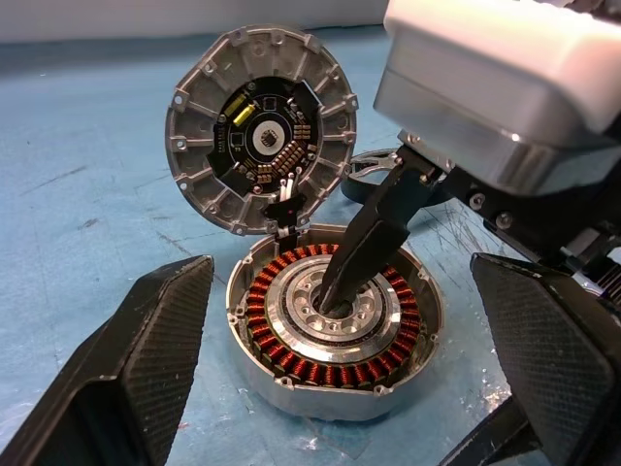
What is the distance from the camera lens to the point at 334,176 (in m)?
0.197

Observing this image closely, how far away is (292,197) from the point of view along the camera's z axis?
0.189 m

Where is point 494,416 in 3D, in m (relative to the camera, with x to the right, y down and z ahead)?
(0.060, 0.059, 0.122)

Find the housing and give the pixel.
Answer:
(334,335)

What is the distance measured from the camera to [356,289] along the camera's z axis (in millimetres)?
163

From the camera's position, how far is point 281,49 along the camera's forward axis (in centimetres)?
15.9

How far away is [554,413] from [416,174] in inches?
3.47

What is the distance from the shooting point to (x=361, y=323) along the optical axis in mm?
163

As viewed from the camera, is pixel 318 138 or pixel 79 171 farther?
pixel 79 171

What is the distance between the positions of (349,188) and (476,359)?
5.02 inches

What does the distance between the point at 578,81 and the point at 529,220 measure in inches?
2.35

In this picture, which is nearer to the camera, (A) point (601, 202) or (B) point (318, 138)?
(A) point (601, 202)

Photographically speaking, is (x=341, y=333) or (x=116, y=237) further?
(x=116, y=237)

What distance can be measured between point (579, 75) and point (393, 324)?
0.122 m

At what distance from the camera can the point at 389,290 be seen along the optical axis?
17.9 cm

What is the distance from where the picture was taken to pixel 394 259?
19.5 centimetres

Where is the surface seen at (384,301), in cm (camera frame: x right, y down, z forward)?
(3.4, 3.1, 17.4)

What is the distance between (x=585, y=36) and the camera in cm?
6.1
